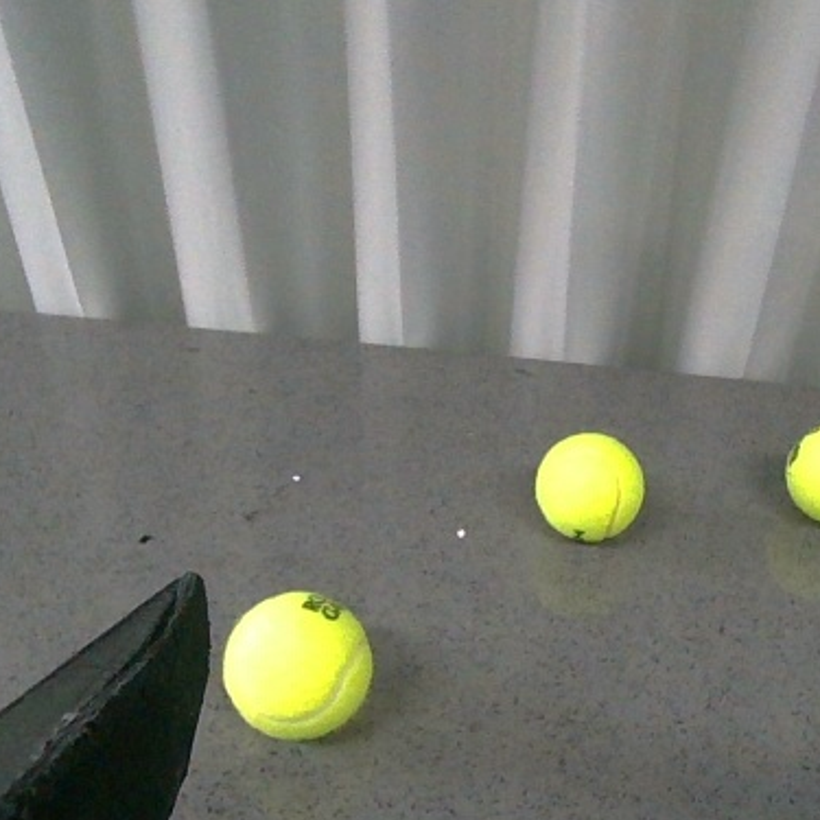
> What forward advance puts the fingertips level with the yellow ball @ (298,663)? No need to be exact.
Approx. 20 centimeters.
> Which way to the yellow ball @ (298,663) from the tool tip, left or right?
Going by the photo, left.
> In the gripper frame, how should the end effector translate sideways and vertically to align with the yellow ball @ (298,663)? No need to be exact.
Go 9 centimeters to the left and 20 centimeters down.
